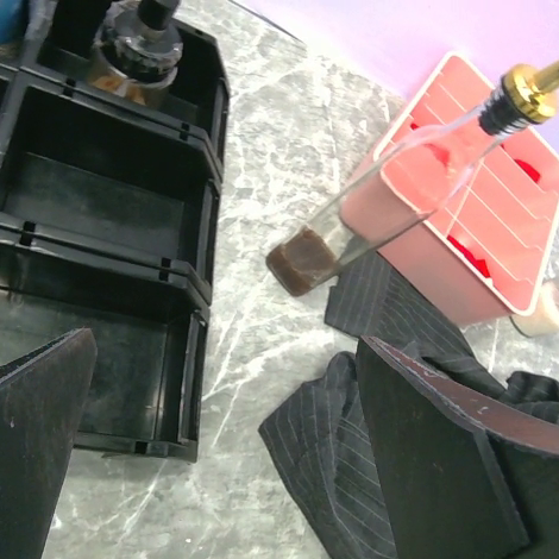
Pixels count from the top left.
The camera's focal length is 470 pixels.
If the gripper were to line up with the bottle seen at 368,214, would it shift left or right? Right
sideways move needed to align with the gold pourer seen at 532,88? Right 15.9 cm
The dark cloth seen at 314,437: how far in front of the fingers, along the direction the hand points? 6.1 cm
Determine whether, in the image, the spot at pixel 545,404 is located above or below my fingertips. Below
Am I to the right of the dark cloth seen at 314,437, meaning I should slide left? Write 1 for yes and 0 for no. 0
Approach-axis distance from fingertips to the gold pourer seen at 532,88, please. 16.1 cm
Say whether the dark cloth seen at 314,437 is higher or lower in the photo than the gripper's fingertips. Lower
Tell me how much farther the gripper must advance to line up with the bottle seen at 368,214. 17.5 cm
